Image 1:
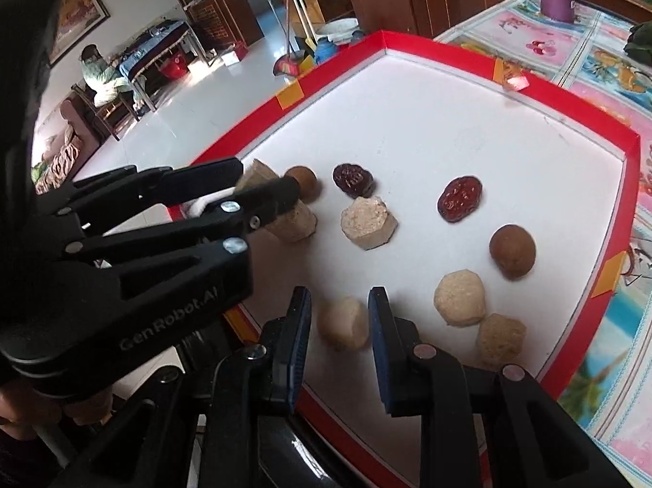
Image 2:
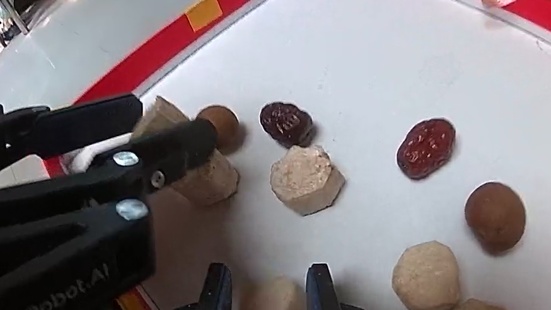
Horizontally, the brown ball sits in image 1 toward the right.
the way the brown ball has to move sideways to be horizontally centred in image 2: left.
